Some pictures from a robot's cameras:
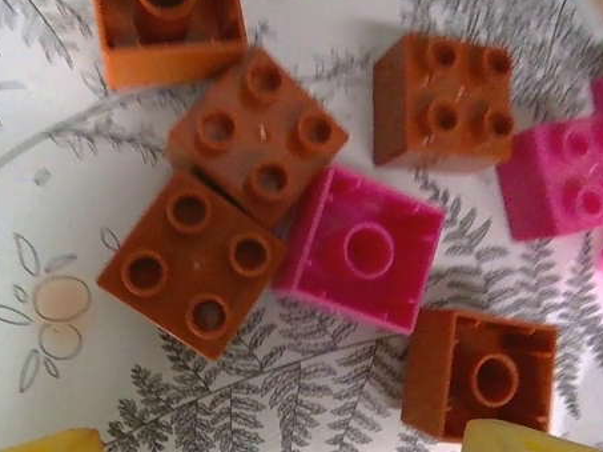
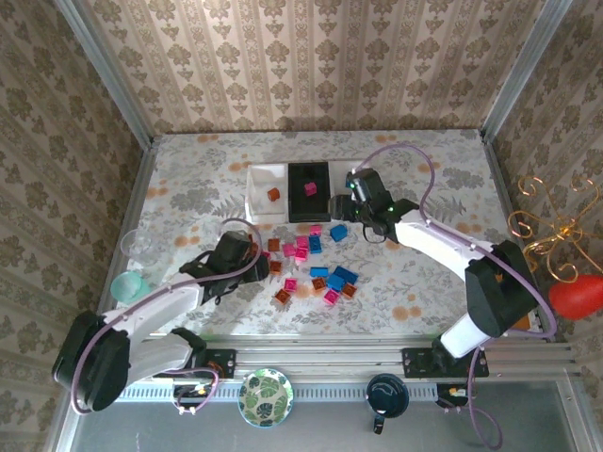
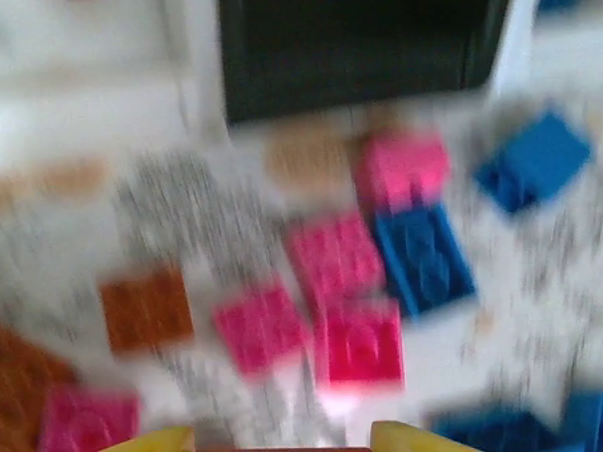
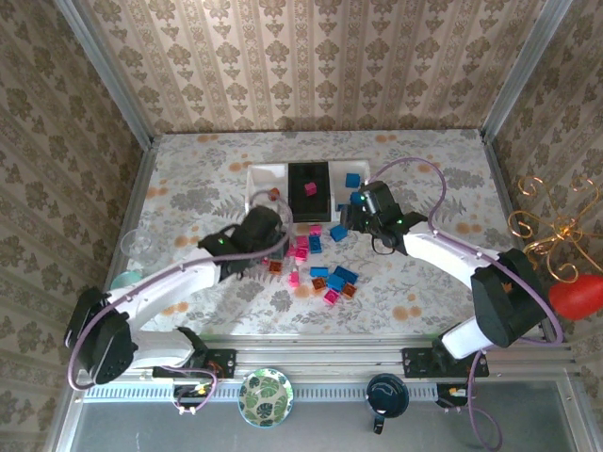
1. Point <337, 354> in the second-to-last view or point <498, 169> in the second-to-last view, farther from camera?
point <498, 169> in the second-to-last view
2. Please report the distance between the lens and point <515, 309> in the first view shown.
15.9 centimeters
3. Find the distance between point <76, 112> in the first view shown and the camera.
12.8 centimeters
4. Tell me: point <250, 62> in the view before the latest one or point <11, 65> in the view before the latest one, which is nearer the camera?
point <250, 62> in the view before the latest one
